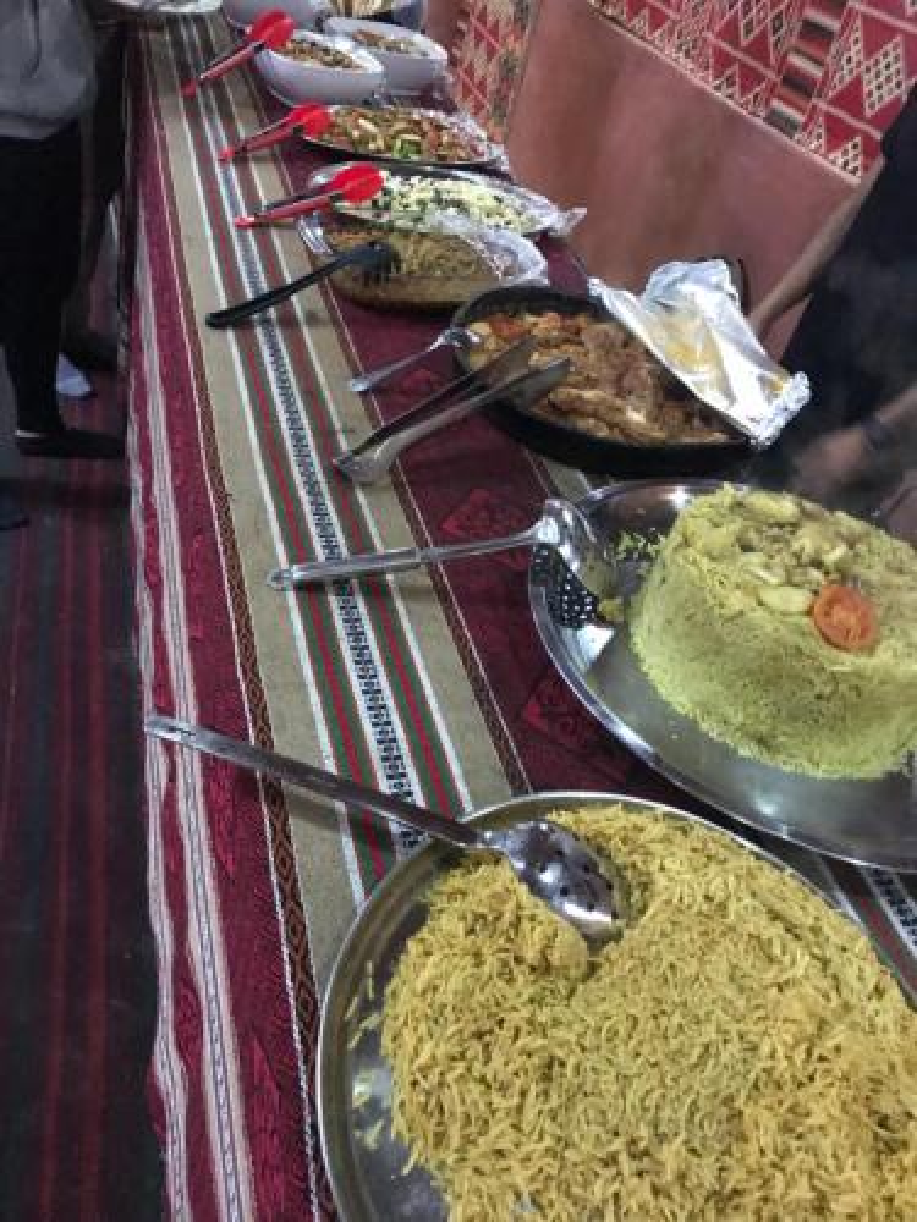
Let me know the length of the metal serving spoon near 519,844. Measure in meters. 0.35 m
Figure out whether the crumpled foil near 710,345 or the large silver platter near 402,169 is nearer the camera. the crumpled foil
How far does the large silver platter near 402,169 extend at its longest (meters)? 0.35 m
